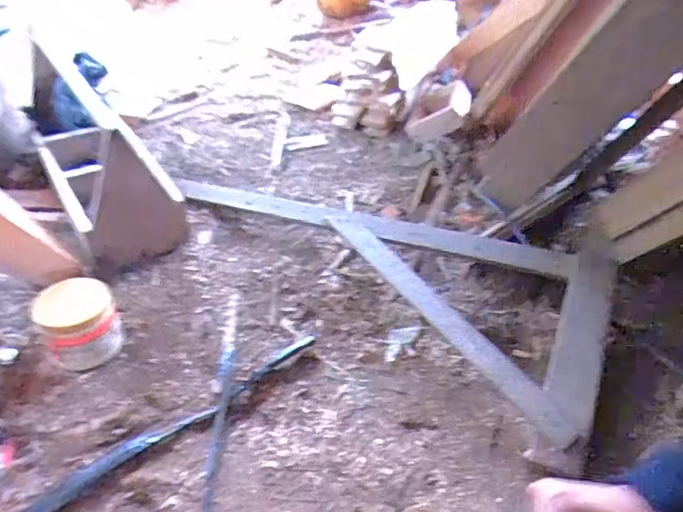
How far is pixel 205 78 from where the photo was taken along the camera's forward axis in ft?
4.631

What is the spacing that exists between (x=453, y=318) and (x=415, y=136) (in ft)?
1.721

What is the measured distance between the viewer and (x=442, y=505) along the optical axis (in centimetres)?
61.2

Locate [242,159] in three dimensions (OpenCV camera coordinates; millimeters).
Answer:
(-218, -212, 1152)

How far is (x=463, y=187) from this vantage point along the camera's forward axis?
101.8cm

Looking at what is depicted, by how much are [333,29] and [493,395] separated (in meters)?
1.334

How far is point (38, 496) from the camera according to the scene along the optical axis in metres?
0.622

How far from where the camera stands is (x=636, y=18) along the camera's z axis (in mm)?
630

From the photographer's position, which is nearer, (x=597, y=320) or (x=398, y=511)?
(x=398, y=511)

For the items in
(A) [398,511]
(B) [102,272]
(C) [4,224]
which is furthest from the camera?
(B) [102,272]

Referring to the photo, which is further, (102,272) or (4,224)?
(102,272)

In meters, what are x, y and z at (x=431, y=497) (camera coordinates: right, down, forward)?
(0.108, 0.289, 0.621)

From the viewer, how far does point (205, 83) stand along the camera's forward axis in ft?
4.605

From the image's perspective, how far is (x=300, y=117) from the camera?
130.3 cm

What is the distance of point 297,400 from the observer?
28.73 inches

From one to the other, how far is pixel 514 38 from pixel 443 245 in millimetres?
584

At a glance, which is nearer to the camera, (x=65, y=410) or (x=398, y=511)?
(x=398, y=511)

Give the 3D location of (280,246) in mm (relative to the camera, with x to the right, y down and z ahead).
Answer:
(-111, -17, 954)

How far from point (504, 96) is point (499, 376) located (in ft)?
2.009

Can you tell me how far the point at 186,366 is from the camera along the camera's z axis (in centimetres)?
76.9

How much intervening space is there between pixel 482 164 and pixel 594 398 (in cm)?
50.7

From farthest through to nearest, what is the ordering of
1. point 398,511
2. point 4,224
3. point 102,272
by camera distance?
point 102,272 > point 4,224 > point 398,511

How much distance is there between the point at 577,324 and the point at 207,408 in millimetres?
547
